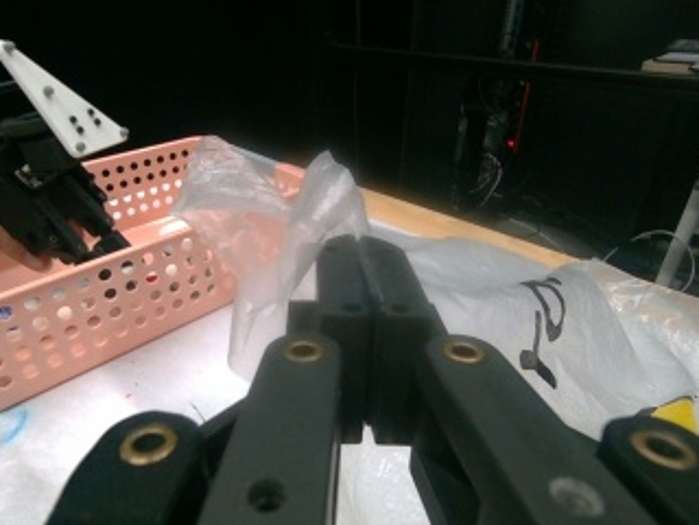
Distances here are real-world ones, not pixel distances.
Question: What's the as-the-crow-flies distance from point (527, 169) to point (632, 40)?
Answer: 1.8 ft.

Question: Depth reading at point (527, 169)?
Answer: 6.7 ft.

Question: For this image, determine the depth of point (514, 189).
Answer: 6.8 ft.

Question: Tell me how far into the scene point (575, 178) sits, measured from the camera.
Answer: 6.0 ft.

